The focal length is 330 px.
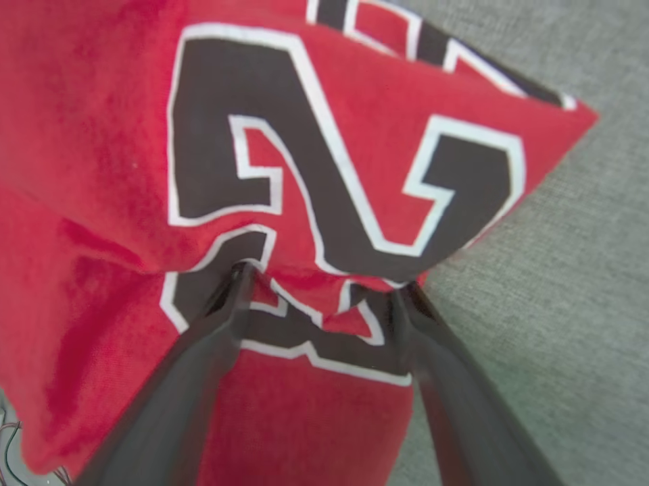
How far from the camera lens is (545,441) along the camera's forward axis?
97 millimetres

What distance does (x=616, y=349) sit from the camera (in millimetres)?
86

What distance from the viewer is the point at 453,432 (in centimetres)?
6.4

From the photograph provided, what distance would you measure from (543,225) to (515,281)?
1.6 centimetres

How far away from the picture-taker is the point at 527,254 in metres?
0.086

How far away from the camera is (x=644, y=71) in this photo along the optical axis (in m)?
0.072

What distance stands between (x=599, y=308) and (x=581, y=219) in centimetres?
2.4

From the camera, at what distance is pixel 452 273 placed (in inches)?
3.61

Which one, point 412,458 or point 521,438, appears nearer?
point 521,438

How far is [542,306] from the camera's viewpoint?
0.288ft

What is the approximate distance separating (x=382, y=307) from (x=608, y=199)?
0.059 meters

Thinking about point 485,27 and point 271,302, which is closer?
point 485,27

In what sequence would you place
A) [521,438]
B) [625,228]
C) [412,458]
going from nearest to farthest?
[521,438] < [625,228] < [412,458]

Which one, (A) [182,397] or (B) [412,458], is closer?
(A) [182,397]

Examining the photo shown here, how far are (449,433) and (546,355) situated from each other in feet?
0.143

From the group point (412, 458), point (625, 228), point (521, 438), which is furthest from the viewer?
point (412, 458)

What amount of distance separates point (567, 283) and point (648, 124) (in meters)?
0.040

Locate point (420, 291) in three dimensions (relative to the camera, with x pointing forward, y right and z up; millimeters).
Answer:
(90, 25, -13)

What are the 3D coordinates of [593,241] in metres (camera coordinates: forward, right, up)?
(0.082, 0.065, 0.000)

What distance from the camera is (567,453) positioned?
9.6cm

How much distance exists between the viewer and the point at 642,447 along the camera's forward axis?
9.0cm

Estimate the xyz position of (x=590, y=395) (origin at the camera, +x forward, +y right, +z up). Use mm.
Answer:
(90, 71, -41)
